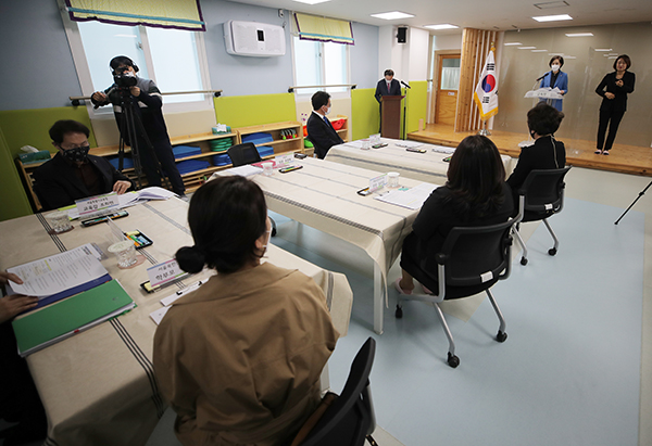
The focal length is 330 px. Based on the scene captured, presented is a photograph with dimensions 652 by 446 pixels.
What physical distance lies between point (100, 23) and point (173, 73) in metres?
0.90

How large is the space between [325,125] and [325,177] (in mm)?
1637

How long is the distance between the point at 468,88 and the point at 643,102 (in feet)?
10.5

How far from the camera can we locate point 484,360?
5.68ft

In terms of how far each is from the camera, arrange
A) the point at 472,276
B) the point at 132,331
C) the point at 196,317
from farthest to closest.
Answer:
the point at 472,276
the point at 132,331
the point at 196,317

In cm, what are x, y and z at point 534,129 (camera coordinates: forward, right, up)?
(248, 158, 71)

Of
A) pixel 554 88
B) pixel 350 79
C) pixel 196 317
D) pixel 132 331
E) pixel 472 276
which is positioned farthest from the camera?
pixel 350 79

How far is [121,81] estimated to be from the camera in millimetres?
3146

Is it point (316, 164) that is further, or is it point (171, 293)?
point (316, 164)

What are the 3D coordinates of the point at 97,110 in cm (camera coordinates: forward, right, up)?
(374, -262, 130)

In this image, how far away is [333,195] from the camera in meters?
2.21

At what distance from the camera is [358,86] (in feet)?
22.8

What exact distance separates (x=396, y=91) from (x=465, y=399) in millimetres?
6322

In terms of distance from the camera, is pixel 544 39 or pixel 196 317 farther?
pixel 544 39

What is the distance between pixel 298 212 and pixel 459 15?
553 centimetres

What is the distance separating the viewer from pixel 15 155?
332cm

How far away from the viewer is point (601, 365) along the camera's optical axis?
1674 mm

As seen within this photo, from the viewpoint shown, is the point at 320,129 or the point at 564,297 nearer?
the point at 564,297

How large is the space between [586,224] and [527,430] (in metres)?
2.65

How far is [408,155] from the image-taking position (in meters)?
3.41

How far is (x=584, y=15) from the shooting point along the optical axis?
548 centimetres

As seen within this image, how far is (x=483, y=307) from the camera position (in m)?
2.12

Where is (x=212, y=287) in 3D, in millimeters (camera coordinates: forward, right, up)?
(760, -265, -150)
